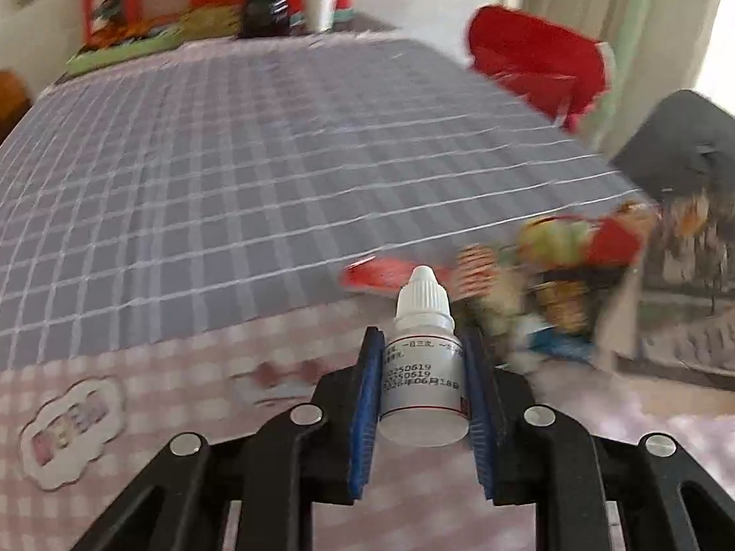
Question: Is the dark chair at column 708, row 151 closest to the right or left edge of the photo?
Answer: Right.

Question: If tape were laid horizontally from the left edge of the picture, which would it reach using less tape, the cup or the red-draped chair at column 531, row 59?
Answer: The cup.

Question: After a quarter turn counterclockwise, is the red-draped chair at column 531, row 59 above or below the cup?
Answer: Above.

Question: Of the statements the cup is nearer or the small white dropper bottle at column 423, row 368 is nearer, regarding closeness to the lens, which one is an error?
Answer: The cup is nearer.

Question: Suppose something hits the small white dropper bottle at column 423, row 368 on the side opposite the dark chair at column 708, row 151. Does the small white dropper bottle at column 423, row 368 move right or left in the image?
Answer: Right.

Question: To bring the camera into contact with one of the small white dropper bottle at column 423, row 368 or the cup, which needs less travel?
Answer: The small white dropper bottle.

